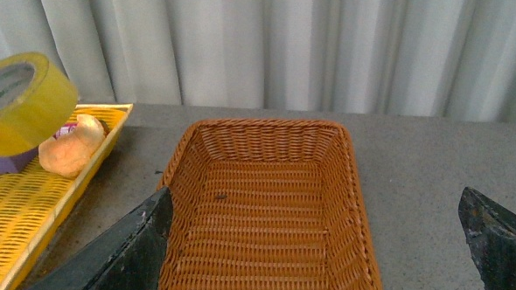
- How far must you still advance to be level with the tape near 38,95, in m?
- The tape near 38,95: 0.273 metres.
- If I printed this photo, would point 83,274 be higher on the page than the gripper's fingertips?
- No.
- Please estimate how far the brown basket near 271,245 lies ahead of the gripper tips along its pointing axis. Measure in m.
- Around 0.206 metres to go.
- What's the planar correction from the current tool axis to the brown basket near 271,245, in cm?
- It's 1.9 centimetres left and 26.9 centimetres down.
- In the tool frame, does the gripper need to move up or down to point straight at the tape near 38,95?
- You'd move down.
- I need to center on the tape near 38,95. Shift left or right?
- Easy: left.
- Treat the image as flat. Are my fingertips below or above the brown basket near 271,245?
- The fingertips appear above the brown basket near 271,245 in the image.
